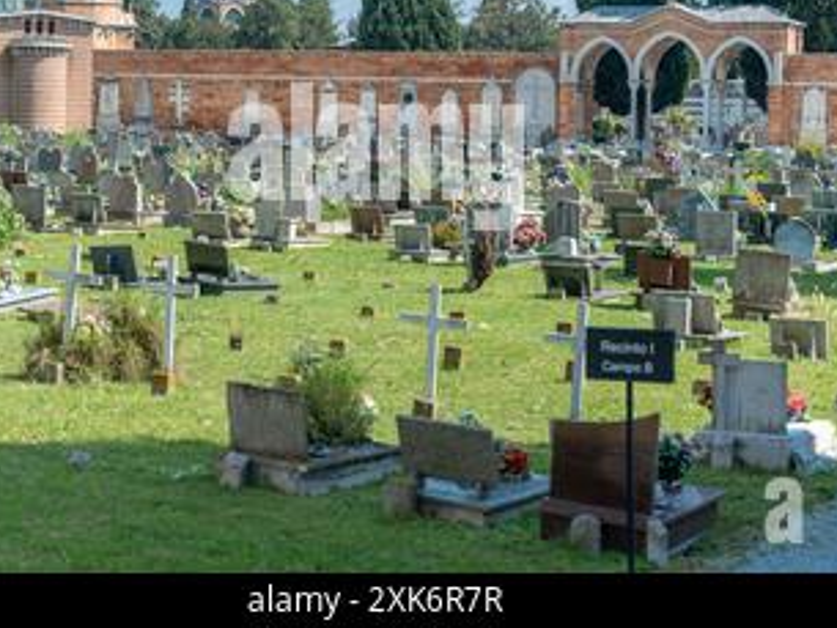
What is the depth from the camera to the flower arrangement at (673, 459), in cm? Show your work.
Opposite edges: (675, 433), (673, 491)
Real size parallel to the image plane ≈ 33.0 cm
Size in pixels = √((675 - 673)² + (491 - 433)²) = 58 px
Focal length ≈ 1580 px
Distance = focal length × real size / size in pixels = 1580 × 33.0 / 58 = 899.0 cm
